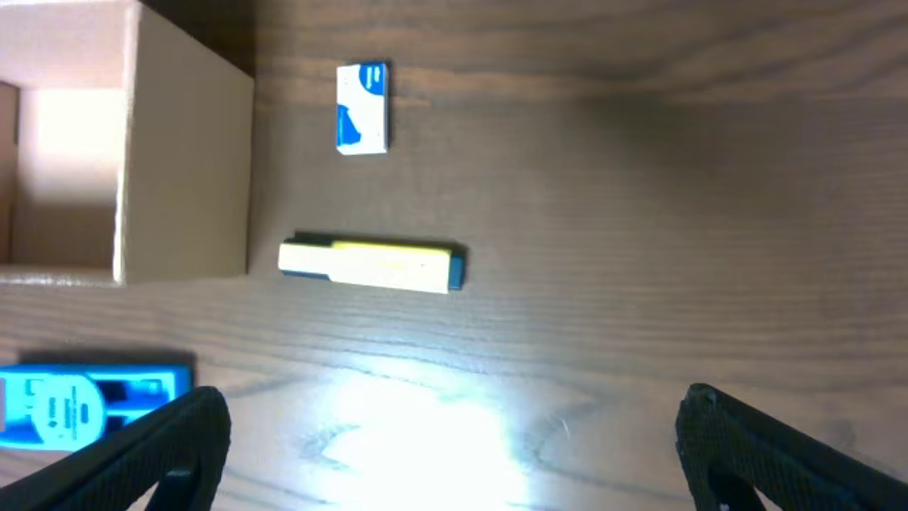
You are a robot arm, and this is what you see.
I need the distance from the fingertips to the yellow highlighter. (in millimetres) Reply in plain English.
Distance from the fingertips to the yellow highlighter: 196 mm.

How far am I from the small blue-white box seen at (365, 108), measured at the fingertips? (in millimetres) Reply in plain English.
Measured from the fingertips, the small blue-white box is 230 mm away.

